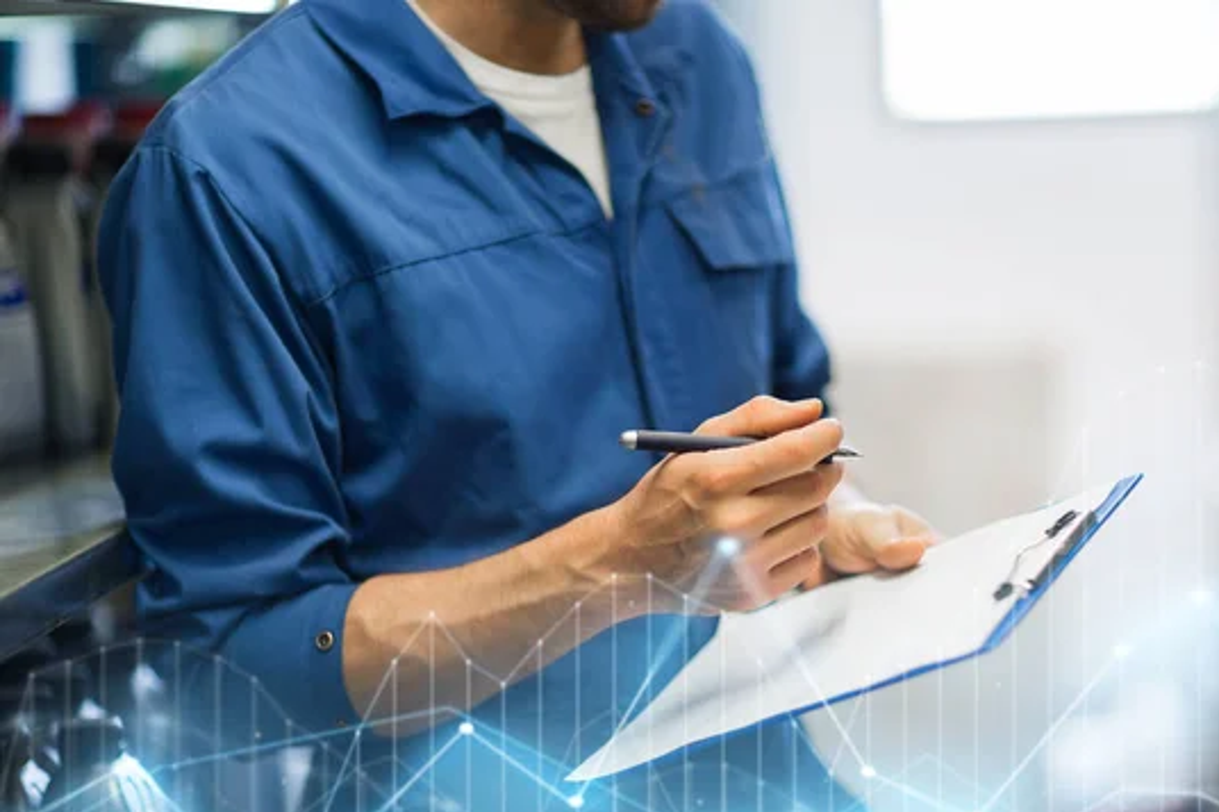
Input: Longest visible extent of the black pen?
Output: Roughly 0.13 m at its longest.
Input: the black pen, width
Output: Maybe 0.01 m.
Input: Estimate the distance that separates the blue clipboard near <990, 640> and the clipboard near <860, 631>.
Output: My estimate is 0.18 m.
Input: How much length does the clipboard near <860, 631> have?
Output: I make the clipboard near <860, 631> about 0.36 m.
